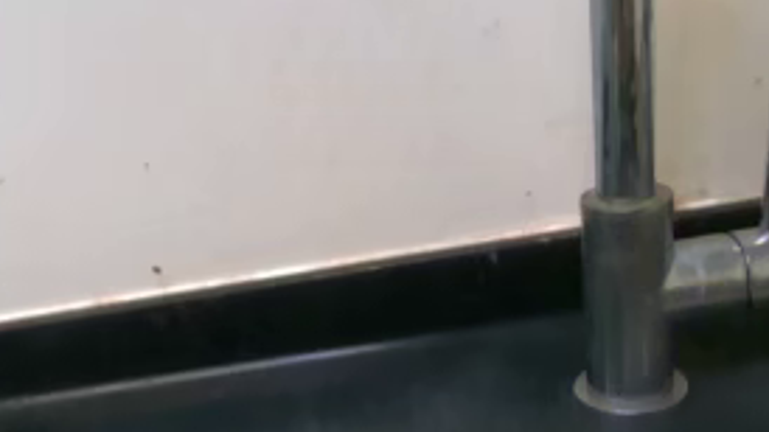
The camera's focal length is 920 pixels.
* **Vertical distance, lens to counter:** 24.2 centimeters.
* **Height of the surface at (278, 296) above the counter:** 4.0 centimeters.
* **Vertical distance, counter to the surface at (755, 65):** 11.3 centimeters.
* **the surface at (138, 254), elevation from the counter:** 7.0 centimeters.
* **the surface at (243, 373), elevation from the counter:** 0.0 centimeters.
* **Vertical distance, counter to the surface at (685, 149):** 7.5 centimeters.
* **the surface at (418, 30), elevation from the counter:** 16.0 centimeters.
